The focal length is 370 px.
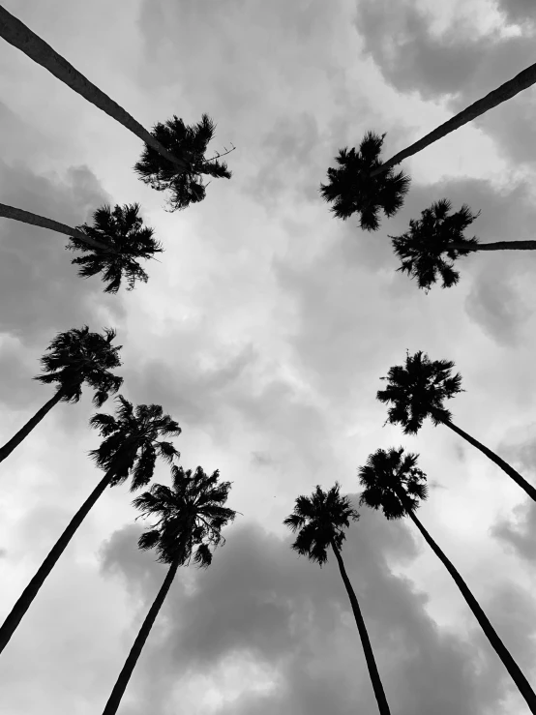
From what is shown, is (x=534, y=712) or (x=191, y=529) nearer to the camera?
(x=534, y=712)

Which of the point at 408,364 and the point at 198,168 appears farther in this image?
the point at 408,364

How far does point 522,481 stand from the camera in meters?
14.5

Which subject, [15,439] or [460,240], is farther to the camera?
[460,240]

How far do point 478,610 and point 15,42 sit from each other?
20.3m

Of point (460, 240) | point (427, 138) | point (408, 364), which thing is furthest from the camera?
point (408, 364)

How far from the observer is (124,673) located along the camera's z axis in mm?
12008

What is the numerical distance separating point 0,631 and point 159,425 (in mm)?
9915

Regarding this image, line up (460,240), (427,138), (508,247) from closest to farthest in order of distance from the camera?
(427,138) → (508,247) → (460,240)

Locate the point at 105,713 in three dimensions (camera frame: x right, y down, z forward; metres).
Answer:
(-4.77, 10.49, 10.99)

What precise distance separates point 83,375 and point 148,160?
35.1ft

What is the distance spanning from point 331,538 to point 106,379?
1458 cm

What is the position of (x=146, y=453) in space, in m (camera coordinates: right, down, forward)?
(-6.13, 4.83, 18.83)

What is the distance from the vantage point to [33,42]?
18.9 feet

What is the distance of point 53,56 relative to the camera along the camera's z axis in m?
6.14

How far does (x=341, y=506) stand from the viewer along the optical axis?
841 inches

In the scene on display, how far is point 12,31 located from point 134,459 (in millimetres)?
16130

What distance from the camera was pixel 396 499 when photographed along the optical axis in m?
20.3

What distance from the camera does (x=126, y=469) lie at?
1711 cm

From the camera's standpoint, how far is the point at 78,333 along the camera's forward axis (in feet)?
63.8

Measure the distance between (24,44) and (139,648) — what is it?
53.6 feet

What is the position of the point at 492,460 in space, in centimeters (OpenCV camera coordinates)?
(950, 433, 1577)

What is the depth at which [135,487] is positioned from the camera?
18234 mm
